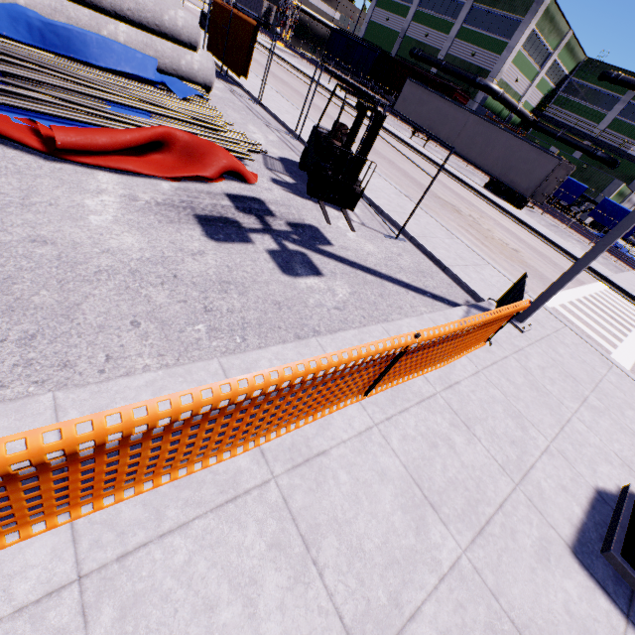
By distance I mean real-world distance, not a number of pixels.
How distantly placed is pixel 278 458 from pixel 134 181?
4911 mm

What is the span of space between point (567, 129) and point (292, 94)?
1770 inches

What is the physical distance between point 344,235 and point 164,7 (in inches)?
354

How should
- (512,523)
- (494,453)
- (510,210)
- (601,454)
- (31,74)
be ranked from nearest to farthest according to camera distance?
(512,523) → (494,453) → (601,454) → (31,74) → (510,210)

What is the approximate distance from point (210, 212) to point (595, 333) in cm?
1119

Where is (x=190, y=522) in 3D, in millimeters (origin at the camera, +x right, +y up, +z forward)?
(-842, -1364, 2113)

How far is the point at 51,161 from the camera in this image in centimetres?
458

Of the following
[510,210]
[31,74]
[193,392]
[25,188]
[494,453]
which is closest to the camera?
[193,392]

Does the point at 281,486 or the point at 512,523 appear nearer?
the point at 281,486

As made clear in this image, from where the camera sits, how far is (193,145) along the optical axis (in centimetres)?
601

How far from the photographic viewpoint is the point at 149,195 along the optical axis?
4.96 m

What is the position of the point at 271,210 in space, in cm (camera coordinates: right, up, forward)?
(-92, 213, 633)

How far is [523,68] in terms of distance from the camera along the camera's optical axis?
37.1 meters

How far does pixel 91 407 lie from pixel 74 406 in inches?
4.1

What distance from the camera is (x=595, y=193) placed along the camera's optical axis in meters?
36.4

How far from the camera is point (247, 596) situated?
1.96m

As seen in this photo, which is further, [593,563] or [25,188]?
[25,188]

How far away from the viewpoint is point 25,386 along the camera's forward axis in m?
2.42

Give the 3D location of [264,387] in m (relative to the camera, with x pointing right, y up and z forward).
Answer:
(-0.33, -0.43, 1.96)

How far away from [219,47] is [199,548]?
18.7 metres

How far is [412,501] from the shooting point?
2869 millimetres

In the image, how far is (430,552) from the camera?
2609mm
